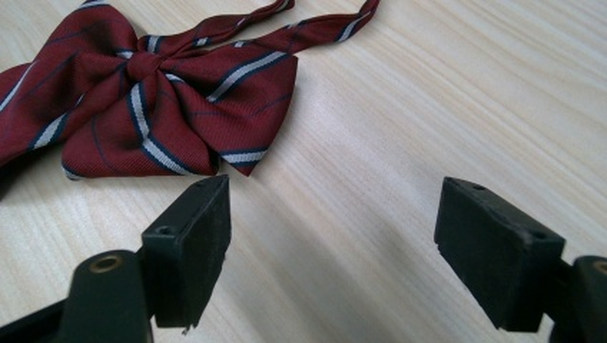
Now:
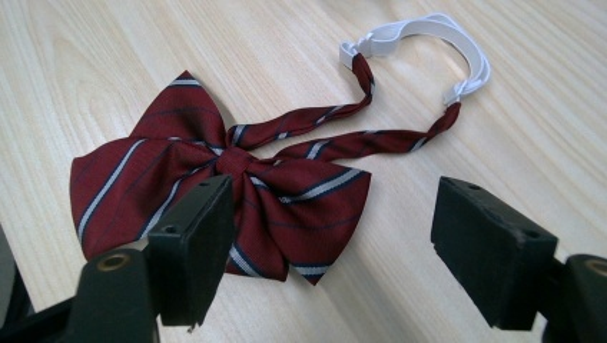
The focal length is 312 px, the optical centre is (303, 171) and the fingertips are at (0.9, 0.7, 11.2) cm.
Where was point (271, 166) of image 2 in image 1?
[185, 59]
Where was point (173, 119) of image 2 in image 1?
[80, 37]
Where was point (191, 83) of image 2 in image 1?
[98, 4]
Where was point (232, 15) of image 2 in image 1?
out of view
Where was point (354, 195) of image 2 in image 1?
[280, 75]
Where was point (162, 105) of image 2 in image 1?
[68, 27]
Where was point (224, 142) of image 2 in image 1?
[135, 47]
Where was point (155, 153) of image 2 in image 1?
[55, 64]
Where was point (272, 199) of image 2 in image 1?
[191, 91]
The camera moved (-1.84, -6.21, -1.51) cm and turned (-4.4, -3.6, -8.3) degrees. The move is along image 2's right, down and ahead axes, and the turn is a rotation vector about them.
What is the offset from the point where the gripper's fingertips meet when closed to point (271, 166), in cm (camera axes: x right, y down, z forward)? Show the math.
In image 1: (185, 59)
Lens distortion: small
Without the rotation = (185, 59) rotated by (4.4, 3.6, 8.3) degrees = (223, 19)
Parallax in y = 19 − 166 = -147 px
Pixels from centre = 19 − 171 = -152 px
Depth = (focal length × move down − pixels from centre × move ahead) / parallax = (312 × (-6.21) − (-152) × (-1.51)) / (-147) = (-1937.52 − 229.52) / (-147) = -2167.04 / (-147) = 14.7 cm
Right of the camera = (x − centre x) × depth / focal length = (271 − 303) × 14.7 / 312 = -1.5 cm
Down from the camera = (y − centre y) × depth / focal length = (166 − 171) × 14.7 / 312 = -0.2 cm
From the fingertips = (right, down, depth) − fingertips = (-1.5, -0.2, 14.7) − (0.9, 0.7, 11.2) = (-2.4, -0.9, 3.5) cm
Between the fingers? no
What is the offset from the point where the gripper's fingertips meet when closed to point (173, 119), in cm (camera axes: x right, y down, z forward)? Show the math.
In image 1: (80, 37)
Lens distortion: small
Without the rotation = (80, 37) rotated by (4.4, 3.6, 8.3) degrees = (123, -16)
Parallax in y = -16 − 119 = -135 px
Pixels from centre = -16 − 171 = -187 px
Depth = (focal length × move down − pixels from centre × move ahead) / parallax = (312 × (-6.21) − (-187) × (-1.51)) / (-135) = (-1937.52 − 282.37) / (-135) = -2219.89 / (-135) = 16.4 cm
Right of the camera = (x − centre x) × depth / focal length = (173 − 303) × 16.4 / 312 = -6.8 cm
Down from the camera = (y − centre y) × depth / focal length = (119 − 171) × 16.4 / 312 = -2.7 cm
From the fingertips = (right, down, depth) − fingertips = (-6.8, -2.7, 16.4) − (0.9, 0.7, 11.2) = (-7.7, -3.4, 5.2) cm
Between the fingers? no
